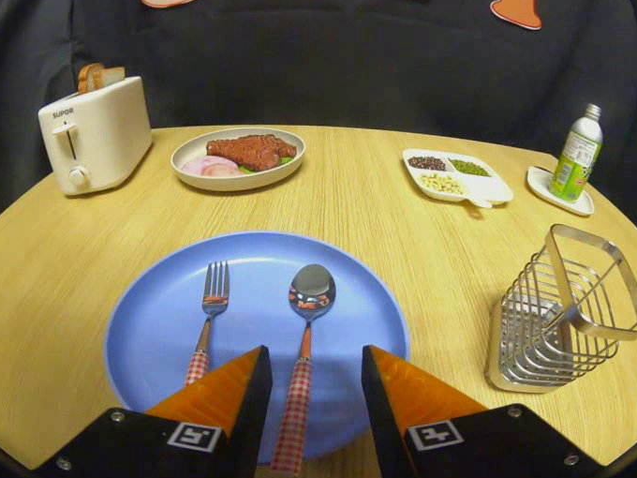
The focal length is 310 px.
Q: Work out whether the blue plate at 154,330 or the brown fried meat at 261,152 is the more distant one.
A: brown fried meat
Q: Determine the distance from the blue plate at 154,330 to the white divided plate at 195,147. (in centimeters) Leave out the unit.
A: 35.9
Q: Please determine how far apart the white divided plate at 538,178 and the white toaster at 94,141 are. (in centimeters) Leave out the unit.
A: 69.7
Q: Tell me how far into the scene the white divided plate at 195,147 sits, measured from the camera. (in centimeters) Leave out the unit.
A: 45.2
